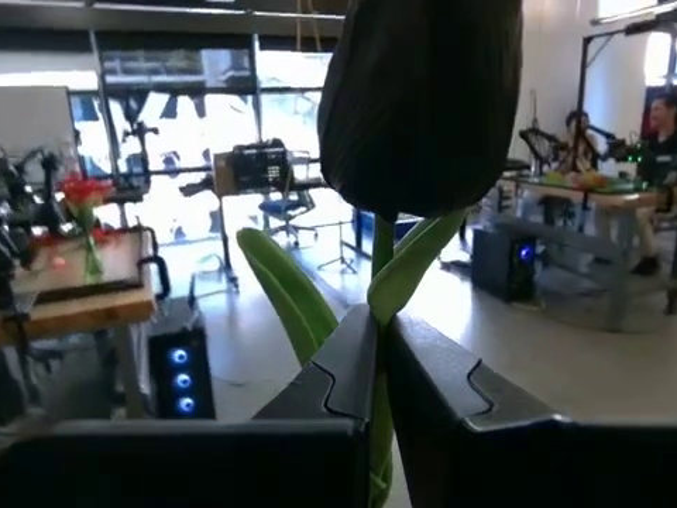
Please report the distance between the lens and the dark bud at x=421, y=98.
Answer: It's 0.09 m away.
Say the depth of pixel x=629, y=305.
Answer: I'd estimate 3.05 m.
Looking at this photo, would you say pixel x=37, y=30 is nearer to the camera than pixel x=82, y=191?
Answer: No.
When you look at this picture and think about how far things are from the camera, which would you say is nearer, pixel x=33, y=415 or pixel x=260, y=68?
Answer: Pixel x=33, y=415.
Give me the direct distance from pixel x=260, y=68 to the dark bud at x=421, y=98.
Answer: About 5.16 m.
